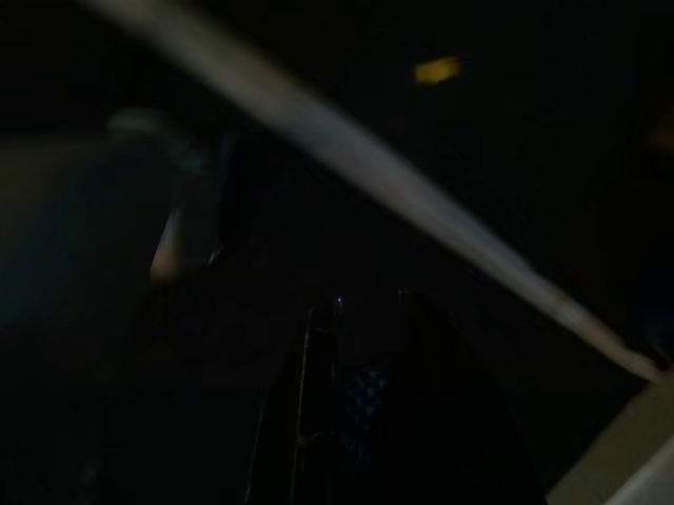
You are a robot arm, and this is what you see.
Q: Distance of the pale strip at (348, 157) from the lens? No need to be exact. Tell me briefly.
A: 56 cm from the camera.
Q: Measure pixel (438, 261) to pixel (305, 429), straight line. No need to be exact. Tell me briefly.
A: Around 54 cm.
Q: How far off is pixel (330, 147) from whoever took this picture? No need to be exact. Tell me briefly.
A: Looks like 56 cm.
